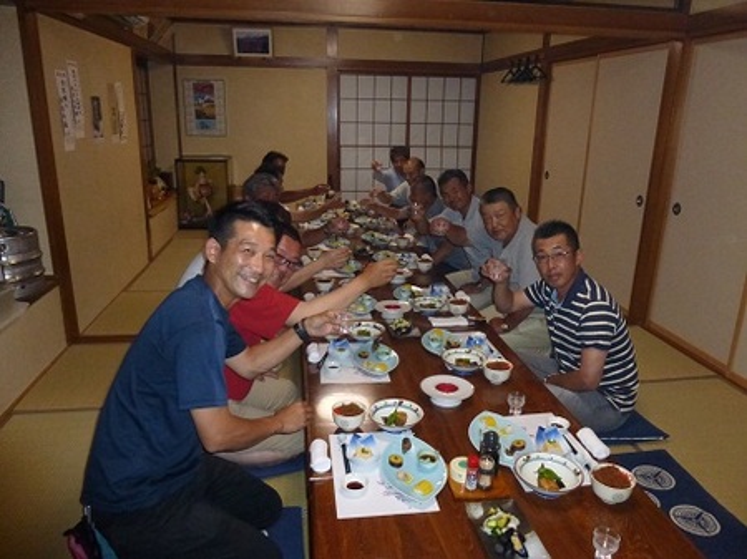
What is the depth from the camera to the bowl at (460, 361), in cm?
221.1
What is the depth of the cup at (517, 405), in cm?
190.9
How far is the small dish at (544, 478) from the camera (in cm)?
153.7
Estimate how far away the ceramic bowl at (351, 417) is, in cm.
179.2
